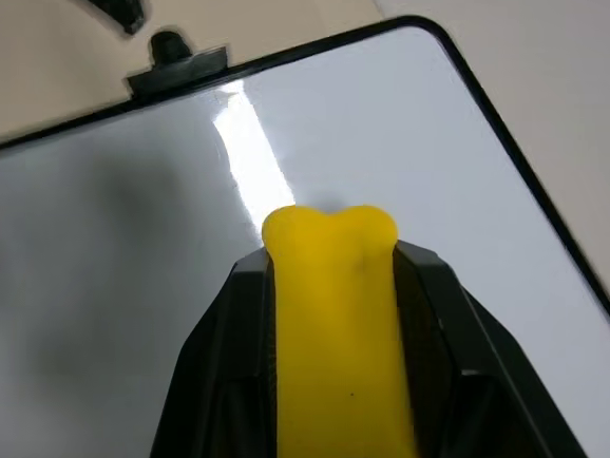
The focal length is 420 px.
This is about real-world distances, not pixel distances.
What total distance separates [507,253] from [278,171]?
0.07 m

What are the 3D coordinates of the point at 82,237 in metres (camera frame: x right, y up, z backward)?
(-0.056, -0.002, -0.103)

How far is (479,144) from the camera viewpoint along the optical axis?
123 mm

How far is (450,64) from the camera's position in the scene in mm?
128

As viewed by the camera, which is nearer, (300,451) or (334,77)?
(300,451)

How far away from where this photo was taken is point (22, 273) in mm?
99

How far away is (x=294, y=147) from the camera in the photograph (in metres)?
0.12

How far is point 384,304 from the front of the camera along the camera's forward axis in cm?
9.1

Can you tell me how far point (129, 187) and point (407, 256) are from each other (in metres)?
0.07

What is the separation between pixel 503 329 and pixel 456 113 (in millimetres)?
75

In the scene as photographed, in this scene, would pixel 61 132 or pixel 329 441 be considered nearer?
pixel 329 441

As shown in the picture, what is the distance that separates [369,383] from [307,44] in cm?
9.8

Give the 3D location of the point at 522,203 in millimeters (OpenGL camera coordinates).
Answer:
(62, 7, -120)

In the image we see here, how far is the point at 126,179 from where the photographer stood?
10.8cm

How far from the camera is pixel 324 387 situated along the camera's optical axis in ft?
0.27

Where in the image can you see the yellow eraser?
(336, 319)

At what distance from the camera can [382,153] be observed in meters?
0.12
